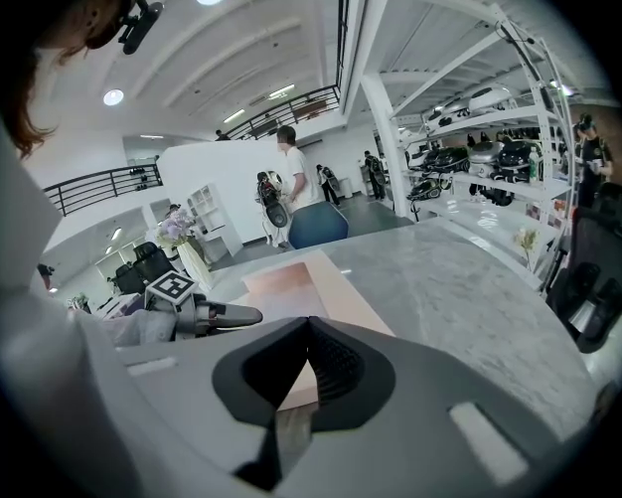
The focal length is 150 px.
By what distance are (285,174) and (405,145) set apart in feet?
7.955

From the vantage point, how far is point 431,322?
0.599ft

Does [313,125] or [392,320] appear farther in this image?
[313,125]

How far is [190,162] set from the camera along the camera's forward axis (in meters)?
2.991

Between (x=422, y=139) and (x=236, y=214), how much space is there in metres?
3.995

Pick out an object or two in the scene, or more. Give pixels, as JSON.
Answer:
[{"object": "person", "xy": [290, 174]}]

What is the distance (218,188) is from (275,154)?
5.617 ft

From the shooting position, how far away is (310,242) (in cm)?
107.6

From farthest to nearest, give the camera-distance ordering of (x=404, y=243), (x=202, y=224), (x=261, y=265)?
(x=202, y=224)
(x=261, y=265)
(x=404, y=243)

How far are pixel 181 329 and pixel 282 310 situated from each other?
18.3 centimetres

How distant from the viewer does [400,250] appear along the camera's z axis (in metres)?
0.377

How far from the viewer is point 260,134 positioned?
4128mm

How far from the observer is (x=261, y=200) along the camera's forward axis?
248.6cm

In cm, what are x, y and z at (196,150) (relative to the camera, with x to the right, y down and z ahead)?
(-295.4, -252.1, 287.1)

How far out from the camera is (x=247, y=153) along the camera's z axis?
2983 millimetres

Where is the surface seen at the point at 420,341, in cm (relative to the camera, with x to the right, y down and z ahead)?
(15.6, 13.2, 16.7)

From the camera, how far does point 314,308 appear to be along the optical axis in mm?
261

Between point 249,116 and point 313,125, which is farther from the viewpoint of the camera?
point 249,116
